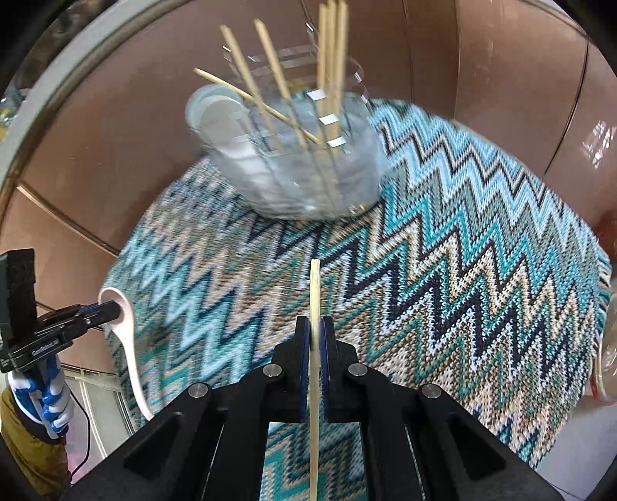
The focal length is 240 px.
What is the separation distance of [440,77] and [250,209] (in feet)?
2.609

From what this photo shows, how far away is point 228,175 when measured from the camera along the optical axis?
0.193 m

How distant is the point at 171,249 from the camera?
0.278 meters

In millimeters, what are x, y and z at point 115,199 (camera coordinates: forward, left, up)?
(300, 351, 113)

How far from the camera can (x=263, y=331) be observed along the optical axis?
0.202m

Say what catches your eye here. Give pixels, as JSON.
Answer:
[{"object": "clear utensil holder", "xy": [300, 162]}, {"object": "pale wooden chopstick", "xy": [316, 293]}]

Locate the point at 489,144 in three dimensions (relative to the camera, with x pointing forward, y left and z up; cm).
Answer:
(22.1, -23.1, 15.5)

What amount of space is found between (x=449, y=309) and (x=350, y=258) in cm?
9.8

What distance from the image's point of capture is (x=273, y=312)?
0.679 feet

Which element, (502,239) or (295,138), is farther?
(502,239)

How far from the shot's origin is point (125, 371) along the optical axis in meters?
0.223

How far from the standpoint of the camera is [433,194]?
21.6 centimetres

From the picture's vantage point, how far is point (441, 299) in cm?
17.3

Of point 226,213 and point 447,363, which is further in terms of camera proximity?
point 226,213

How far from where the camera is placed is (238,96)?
15.6 cm

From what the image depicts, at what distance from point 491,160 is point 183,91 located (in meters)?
0.447

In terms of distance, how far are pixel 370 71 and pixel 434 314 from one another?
1.803 feet

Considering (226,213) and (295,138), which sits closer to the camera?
(295,138)
